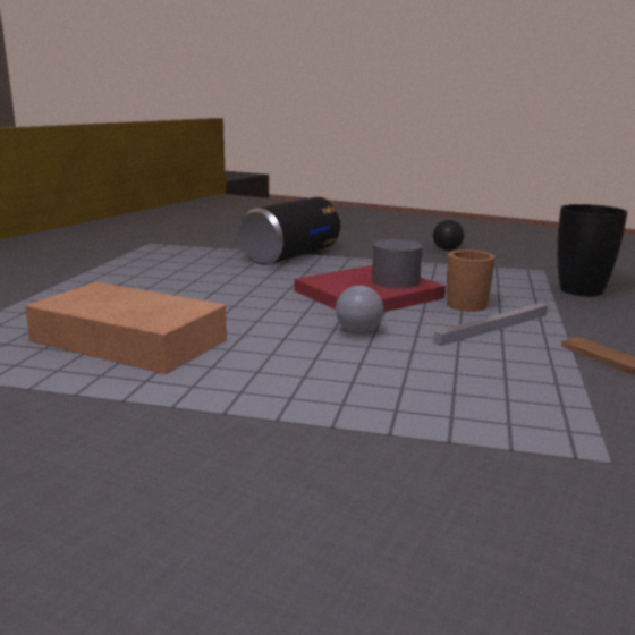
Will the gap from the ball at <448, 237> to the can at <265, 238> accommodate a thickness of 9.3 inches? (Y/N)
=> N
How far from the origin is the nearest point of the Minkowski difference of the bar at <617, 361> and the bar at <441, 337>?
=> 2.1 inches
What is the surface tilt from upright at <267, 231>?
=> 0 degrees
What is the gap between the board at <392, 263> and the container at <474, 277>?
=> 0.3 inches
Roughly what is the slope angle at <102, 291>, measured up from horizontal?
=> 0 degrees
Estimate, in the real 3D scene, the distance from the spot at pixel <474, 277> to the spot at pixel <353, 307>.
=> 5.3 inches
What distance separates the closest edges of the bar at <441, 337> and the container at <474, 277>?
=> 1.3 inches
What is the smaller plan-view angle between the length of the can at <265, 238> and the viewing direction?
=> 36 degrees
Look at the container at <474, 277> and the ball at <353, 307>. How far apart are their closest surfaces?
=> 3.6 inches
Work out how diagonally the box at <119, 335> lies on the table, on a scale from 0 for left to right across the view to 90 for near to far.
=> 26 degrees
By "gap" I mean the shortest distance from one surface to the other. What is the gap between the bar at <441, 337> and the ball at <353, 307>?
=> 1.7 inches
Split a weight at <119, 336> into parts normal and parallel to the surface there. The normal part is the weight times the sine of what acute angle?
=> 0 degrees
